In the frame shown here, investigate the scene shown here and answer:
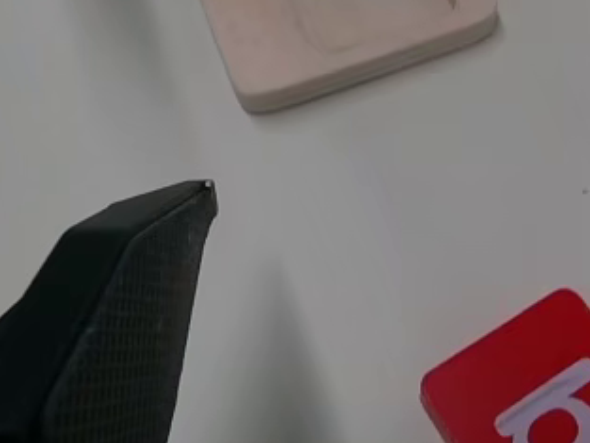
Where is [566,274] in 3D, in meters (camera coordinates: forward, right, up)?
(0.137, 0.051, -0.010)

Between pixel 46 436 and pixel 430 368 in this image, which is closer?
pixel 46 436

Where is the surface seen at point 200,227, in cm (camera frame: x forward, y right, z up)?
(10.3, -1.2, -0.1)

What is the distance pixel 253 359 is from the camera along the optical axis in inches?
5.53

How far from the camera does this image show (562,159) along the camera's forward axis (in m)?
0.147

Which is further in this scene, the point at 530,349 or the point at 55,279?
the point at 530,349

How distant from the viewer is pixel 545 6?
164 millimetres

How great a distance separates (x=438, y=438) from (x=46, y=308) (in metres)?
0.081

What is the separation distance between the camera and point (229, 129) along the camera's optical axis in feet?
0.531

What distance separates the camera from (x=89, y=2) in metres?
0.181

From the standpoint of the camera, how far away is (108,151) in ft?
0.534

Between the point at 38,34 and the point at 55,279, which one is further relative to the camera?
the point at 38,34

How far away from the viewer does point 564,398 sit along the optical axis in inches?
4.59

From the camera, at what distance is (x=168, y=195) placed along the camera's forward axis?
0.096 meters

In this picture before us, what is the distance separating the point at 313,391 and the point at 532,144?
66 mm

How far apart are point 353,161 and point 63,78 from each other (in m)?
0.070

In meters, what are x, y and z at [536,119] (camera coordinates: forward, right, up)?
(0.152, 0.051, 0.021)

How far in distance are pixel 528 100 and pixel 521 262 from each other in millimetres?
37

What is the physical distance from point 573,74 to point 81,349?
12.6cm

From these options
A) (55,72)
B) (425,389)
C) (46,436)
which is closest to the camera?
(46,436)

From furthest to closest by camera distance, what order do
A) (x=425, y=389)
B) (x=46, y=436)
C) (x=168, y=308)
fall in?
1. (x=425, y=389)
2. (x=168, y=308)
3. (x=46, y=436)

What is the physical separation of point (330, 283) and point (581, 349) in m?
0.047

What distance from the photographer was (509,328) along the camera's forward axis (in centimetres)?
12.3
